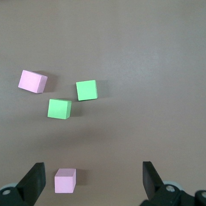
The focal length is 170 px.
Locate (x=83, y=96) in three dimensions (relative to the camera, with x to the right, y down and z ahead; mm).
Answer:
(-61, -20, 533)

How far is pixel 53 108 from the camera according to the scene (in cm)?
53.8

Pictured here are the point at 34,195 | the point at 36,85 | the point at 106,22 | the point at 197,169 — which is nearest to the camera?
the point at 34,195

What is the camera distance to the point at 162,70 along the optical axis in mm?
580

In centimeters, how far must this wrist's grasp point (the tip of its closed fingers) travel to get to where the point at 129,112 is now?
44.6

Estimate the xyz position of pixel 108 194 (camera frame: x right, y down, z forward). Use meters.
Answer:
(0.022, 0.349, 0.627)

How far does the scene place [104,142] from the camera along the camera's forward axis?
609 mm

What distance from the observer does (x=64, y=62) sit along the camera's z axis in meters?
0.586

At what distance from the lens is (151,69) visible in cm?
58.0

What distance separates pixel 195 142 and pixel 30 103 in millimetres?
621

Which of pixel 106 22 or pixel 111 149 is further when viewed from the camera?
pixel 111 149

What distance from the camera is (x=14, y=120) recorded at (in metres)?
0.608

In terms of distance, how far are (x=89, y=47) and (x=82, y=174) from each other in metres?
0.465

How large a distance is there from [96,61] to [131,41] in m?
0.140

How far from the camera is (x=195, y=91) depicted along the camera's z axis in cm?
58.3

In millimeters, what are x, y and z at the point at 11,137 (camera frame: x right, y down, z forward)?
(-337, 126, 615)

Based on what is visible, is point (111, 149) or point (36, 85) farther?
point (111, 149)

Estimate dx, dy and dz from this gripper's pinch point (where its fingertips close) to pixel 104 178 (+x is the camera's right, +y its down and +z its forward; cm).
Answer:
(1.4, 22.3, 45.8)

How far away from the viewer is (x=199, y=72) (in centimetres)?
57.7

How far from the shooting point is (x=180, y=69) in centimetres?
57.8

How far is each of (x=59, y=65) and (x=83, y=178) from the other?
1.400 ft

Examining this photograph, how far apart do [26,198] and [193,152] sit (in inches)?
24.97

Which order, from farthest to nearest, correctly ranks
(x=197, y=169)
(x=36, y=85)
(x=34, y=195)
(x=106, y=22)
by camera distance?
1. (x=197, y=169)
2. (x=106, y=22)
3. (x=36, y=85)
4. (x=34, y=195)

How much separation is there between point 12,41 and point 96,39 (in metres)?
0.293

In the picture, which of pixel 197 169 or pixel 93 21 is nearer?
pixel 93 21

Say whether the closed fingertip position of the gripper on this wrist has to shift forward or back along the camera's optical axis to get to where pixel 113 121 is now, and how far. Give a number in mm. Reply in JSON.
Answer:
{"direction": "forward", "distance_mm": 437}

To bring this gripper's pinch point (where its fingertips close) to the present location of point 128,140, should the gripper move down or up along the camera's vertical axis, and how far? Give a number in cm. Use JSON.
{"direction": "down", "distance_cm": 7.7}
